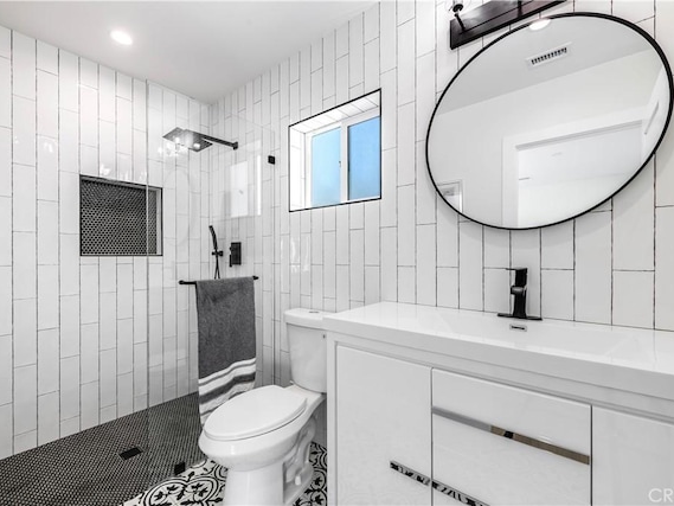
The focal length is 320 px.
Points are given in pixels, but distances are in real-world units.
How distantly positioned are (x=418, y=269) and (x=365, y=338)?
509 millimetres

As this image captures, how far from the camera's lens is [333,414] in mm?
1242

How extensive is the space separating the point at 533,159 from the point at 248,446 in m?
1.51

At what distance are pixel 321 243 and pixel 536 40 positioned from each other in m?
1.30

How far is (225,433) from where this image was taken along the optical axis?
48.0 inches

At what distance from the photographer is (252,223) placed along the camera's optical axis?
1934 mm

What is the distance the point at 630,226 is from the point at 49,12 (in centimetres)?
277

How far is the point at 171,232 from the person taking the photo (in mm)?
1692

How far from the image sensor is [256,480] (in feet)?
4.16

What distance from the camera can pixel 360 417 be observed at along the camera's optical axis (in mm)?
1153

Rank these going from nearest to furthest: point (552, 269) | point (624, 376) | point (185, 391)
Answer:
1. point (624, 376)
2. point (552, 269)
3. point (185, 391)

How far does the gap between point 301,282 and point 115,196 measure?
142 centimetres

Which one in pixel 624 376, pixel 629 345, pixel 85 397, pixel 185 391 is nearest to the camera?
pixel 624 376

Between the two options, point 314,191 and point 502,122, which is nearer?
point 502,122

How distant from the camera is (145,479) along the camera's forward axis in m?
1.60

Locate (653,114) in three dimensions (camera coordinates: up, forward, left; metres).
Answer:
(0.43, 0.98, -0.98)

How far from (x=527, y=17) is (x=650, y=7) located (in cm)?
36

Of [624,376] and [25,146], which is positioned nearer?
[624,376]

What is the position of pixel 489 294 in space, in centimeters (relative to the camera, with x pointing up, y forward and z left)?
(-17, 129, -62)

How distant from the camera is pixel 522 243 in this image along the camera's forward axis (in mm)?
1225

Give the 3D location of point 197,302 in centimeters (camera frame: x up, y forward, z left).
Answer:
(-24, 157, 68)

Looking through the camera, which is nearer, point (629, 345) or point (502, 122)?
point (629, 345)

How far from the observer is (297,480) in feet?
4.77
